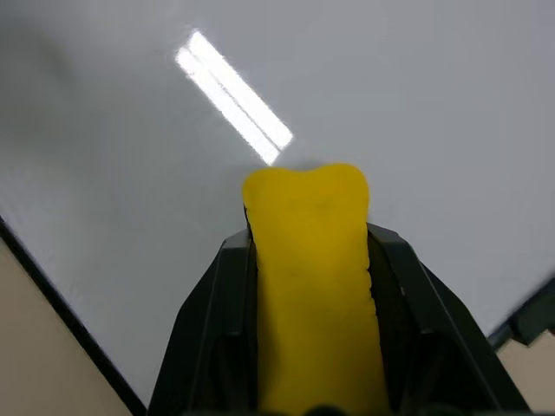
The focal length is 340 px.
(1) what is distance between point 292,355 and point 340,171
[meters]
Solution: 0.048m
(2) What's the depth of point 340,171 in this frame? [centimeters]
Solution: 9.2cm
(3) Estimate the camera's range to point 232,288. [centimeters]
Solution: 6.7cm
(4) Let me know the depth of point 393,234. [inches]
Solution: 3.4in
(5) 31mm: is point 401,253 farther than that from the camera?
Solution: yes
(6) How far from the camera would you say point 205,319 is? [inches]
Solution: 2.5in
